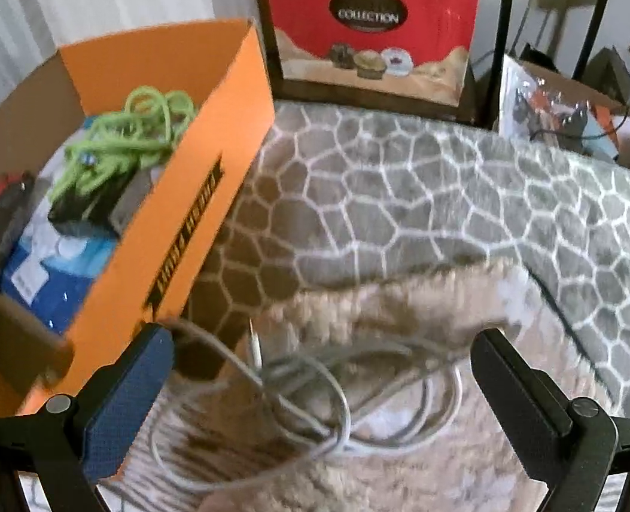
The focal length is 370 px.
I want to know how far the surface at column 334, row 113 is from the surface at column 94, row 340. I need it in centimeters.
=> The distance is about 24.8 cm.
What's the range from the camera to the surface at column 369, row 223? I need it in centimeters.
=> I'd estimate 23.6 cm.
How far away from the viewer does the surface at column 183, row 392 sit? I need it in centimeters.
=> Depth: 18.7 cm.
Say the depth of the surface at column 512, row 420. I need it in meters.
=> Looks like 0.078 m.
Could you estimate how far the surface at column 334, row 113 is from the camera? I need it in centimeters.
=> Maybe 29.0 cm.
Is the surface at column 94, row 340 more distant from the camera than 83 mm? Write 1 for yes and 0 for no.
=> 1
